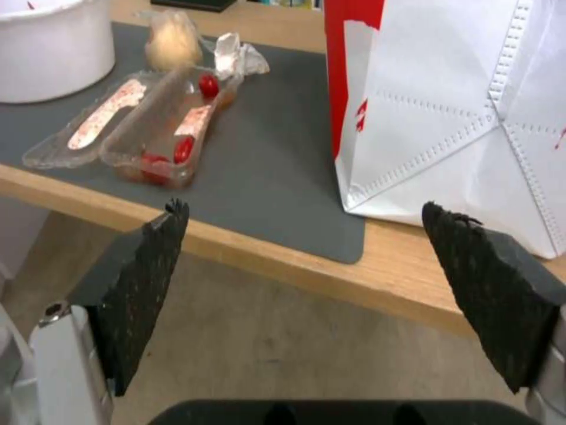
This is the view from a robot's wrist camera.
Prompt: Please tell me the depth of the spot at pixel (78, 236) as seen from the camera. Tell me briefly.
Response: 125.9 cm or so.

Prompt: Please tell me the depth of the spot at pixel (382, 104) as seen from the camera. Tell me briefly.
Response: 24.1 cm or so.

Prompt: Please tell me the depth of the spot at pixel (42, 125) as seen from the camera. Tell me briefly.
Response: 38.9 cm or so.

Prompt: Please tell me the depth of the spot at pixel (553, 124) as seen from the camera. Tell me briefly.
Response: 21.1 cm or so.

